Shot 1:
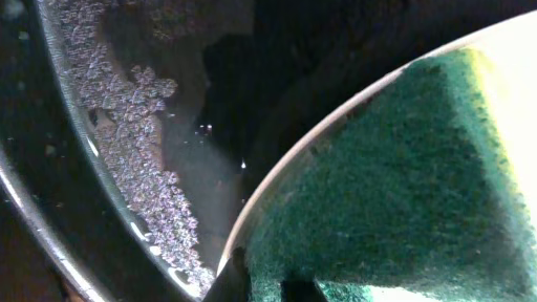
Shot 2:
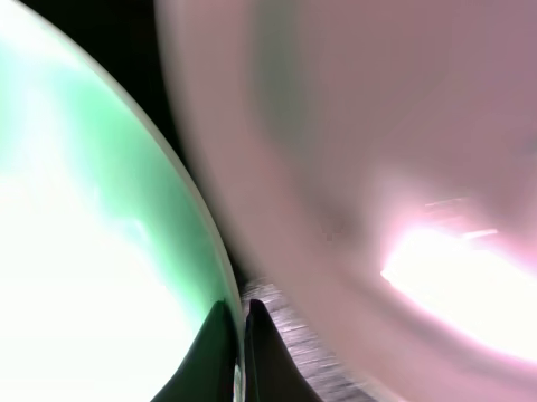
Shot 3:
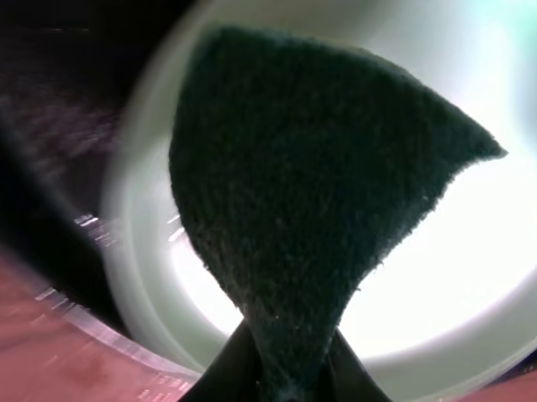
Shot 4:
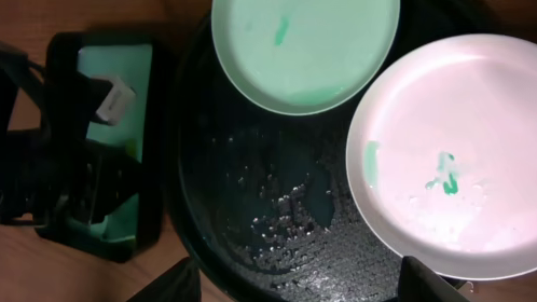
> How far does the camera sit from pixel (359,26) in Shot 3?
Approximately 11.7 cm.
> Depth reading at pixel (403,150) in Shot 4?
Approximately 29.6 cm.
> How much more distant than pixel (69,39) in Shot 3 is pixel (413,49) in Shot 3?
Approximately 2.3 cm.
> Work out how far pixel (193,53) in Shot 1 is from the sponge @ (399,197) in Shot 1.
Approximately 7.1 cm.
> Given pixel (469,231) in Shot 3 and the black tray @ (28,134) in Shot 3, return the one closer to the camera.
The black tray @ (28,134) in Shot 3.
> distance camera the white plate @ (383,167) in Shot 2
Approximately 9.7 cm.
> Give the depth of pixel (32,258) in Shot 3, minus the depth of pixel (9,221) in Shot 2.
2.7 cm.
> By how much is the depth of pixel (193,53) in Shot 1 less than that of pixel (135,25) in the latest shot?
37.7 cm.
